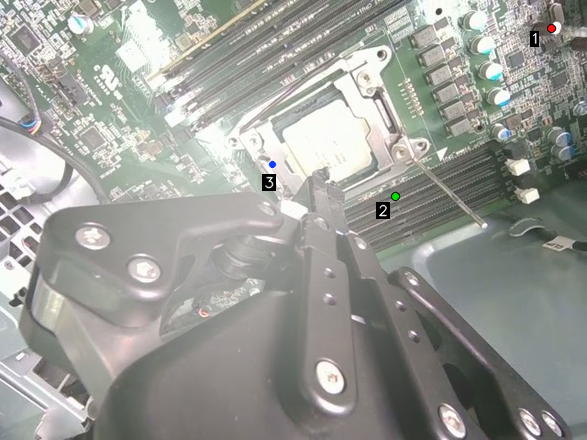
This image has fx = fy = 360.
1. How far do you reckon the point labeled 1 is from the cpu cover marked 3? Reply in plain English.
151mm
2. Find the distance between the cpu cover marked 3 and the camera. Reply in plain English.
Approximately 213mm.
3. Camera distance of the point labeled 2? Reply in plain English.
Close to 222mm.
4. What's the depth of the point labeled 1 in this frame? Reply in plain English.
Maybe 167mm.
